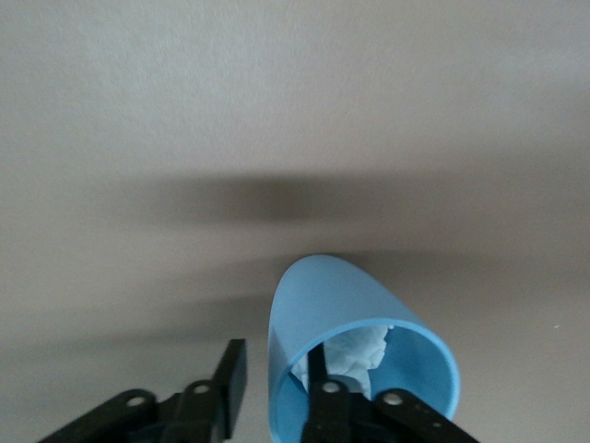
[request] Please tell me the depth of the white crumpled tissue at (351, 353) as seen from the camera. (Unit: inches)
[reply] The white crumpled tissue at (351, 353) is at a depth of 7.2 inches.
